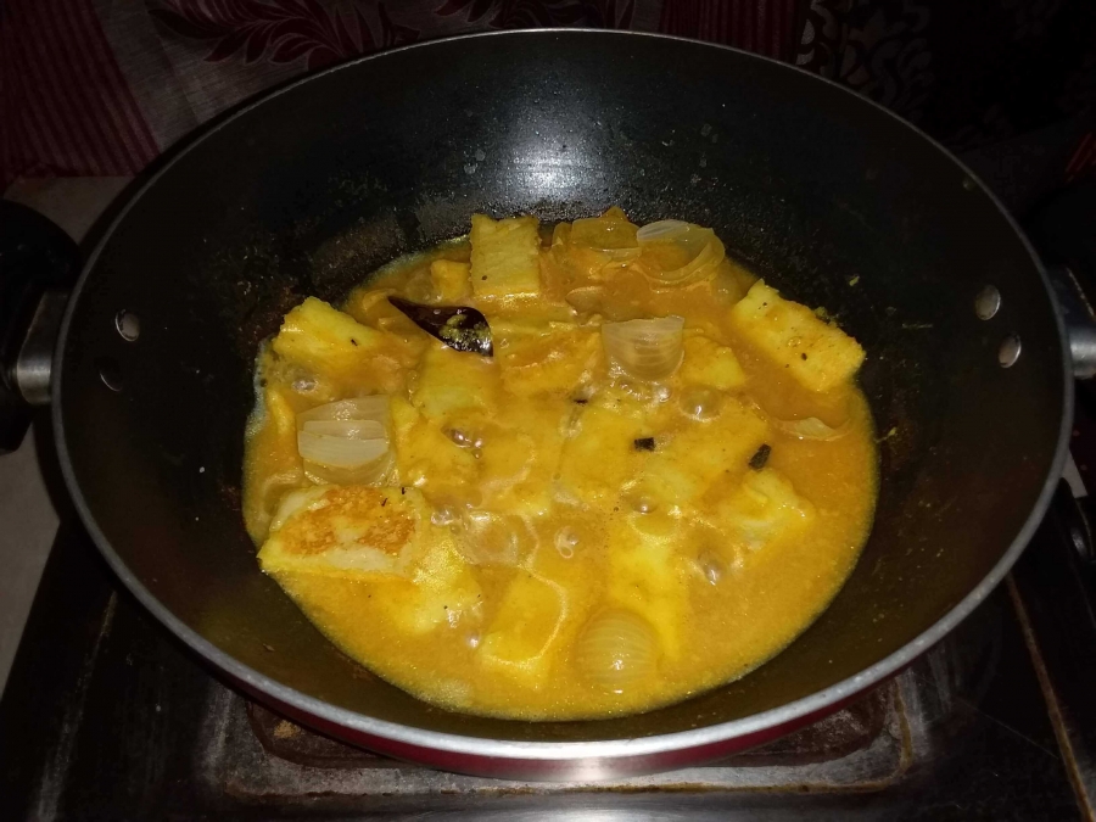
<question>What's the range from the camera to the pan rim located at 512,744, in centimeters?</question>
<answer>24.1 cm</answer>
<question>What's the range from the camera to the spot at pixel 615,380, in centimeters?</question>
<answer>36.7 cm</answer>
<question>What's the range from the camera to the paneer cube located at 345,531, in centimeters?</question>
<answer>32.2 cm</answer>
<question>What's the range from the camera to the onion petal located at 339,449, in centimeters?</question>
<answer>34.2 cm</answer>
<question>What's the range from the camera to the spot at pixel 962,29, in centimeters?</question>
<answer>42.2 cm</answer>
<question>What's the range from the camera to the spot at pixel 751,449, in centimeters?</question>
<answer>35.0 cm</answer>
